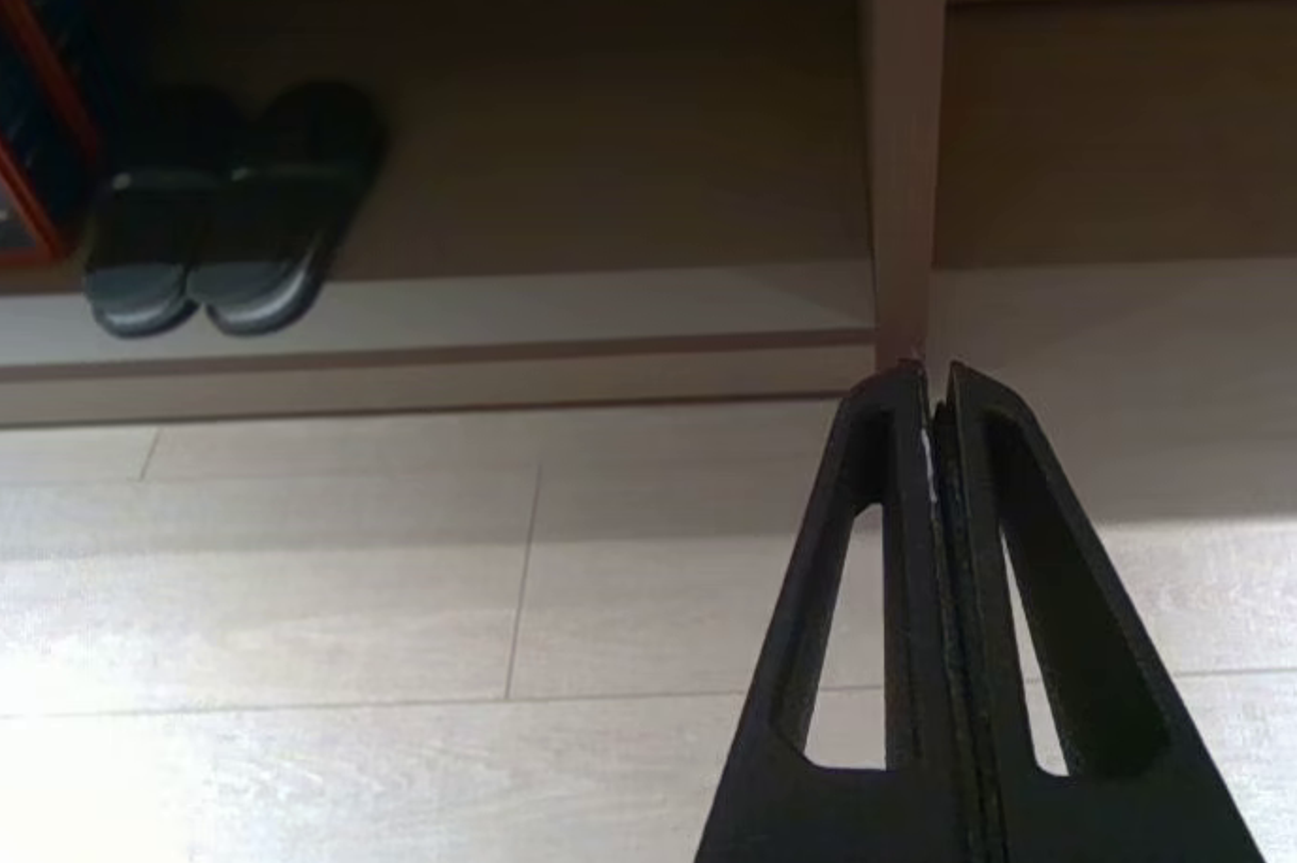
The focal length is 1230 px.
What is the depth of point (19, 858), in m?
0.75
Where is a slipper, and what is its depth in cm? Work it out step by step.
Position in the image: (313, 147)
Edges: (232, 182), (342, 236)
Size in pixels = √((342 − 232)² + (236 − 182)²) = 123 px
Real size ≈ 10.1 cm
Depth = focal length × real size / size in pixels = 1230 × 10.1 / 123 = 101.0 cm
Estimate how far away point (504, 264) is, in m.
0.96
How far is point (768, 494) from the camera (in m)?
0.91
